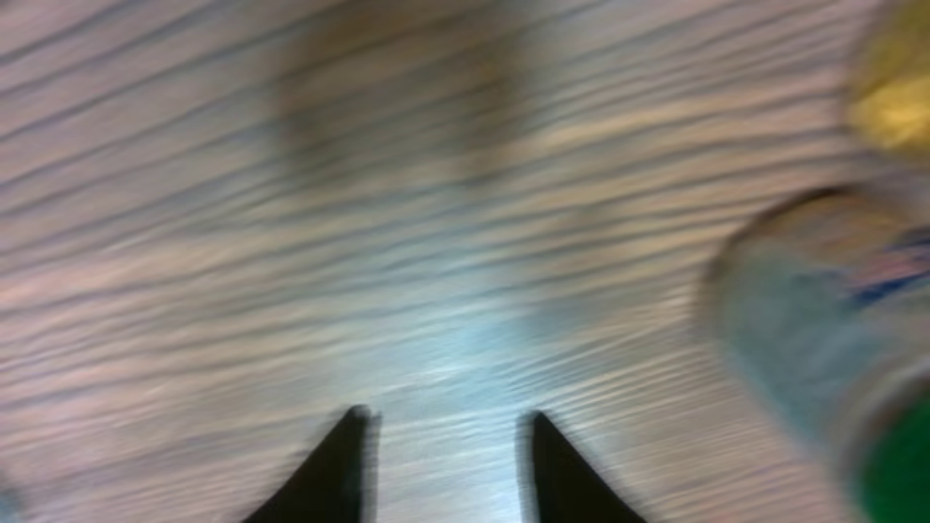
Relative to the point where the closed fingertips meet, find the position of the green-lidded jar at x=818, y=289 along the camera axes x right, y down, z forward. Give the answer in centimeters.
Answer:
9.3, -2.7, 2.7
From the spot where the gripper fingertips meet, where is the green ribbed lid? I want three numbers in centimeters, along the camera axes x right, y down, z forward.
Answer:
9.3, 1.1, 0.5
